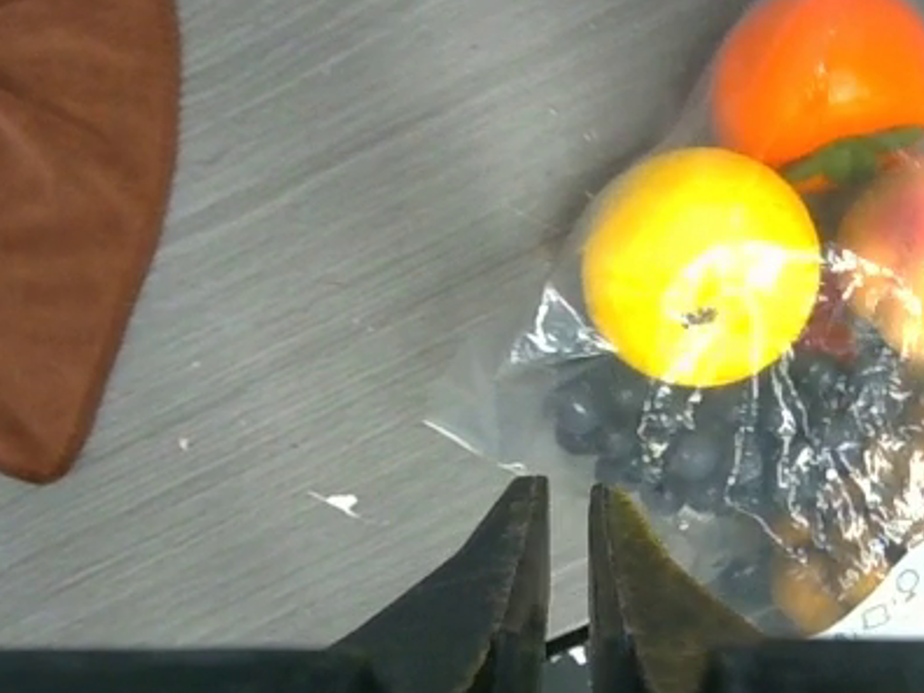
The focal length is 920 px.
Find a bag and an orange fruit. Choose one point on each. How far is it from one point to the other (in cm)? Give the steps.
Bag: at (827, 332), depth ~ 31.3 cm
Orange fruit: at (703, 248), depth ~ 28.8 cm
Gap across the image ~ 5.2 cm
Depth gap = 31.3 - 28.8 = 2.5 cm
Total distance = sqrt(gap across the image**2 + depth gap**2) = sqrt(5.2**2 + 2.5**2) = 5.8 cm
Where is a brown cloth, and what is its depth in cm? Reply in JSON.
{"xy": [3, 15], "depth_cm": 32.9}
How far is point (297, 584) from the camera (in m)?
0.400
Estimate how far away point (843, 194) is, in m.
0.310
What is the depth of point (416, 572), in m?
0.404
